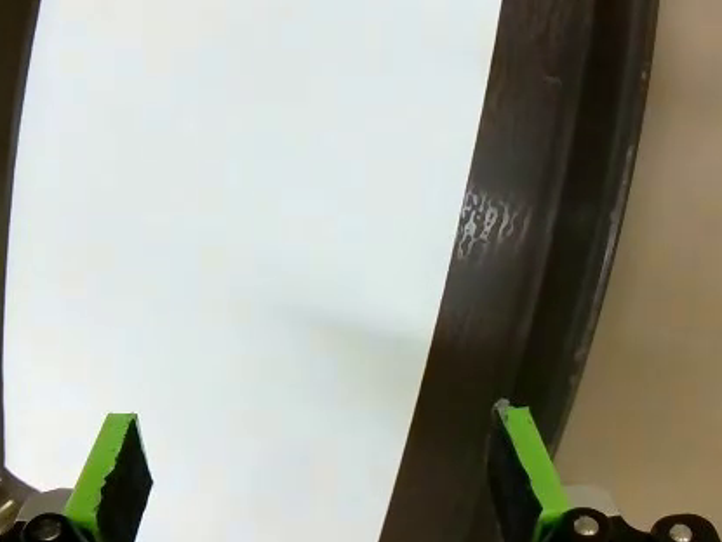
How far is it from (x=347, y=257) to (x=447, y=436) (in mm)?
73

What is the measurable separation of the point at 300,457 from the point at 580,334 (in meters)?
0.117

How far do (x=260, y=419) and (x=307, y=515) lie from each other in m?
0.045

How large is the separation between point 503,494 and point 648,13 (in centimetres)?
14.5

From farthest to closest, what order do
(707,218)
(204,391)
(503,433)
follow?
(204,391) → (707,218) → (503,433)

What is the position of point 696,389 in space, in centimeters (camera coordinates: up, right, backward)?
(-4.0, 11.1, -18.6)

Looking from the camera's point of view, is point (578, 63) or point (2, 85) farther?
point (2, 85)

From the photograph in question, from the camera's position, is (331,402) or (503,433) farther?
(331,402)

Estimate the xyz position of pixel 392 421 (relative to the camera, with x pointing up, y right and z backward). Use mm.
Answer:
(-55, 12, -226)

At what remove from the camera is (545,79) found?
0.626 ft

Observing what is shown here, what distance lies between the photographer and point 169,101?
23.2 centimetres

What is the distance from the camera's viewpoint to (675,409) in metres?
0.190

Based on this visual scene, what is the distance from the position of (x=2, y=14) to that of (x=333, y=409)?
0.758 ft

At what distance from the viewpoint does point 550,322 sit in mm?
201

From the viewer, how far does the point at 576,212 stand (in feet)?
0.635

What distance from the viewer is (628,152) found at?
0.182 metres

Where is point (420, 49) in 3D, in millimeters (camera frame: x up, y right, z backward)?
(73, 21, -201)

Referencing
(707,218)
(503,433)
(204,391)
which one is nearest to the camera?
(503,433)

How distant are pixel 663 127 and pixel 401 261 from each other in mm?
98

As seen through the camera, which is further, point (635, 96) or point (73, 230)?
point (73, 230)

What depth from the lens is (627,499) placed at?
201 millimetres

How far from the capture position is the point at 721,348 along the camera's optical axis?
18.1 cm

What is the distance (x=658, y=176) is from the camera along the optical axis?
0.182 m
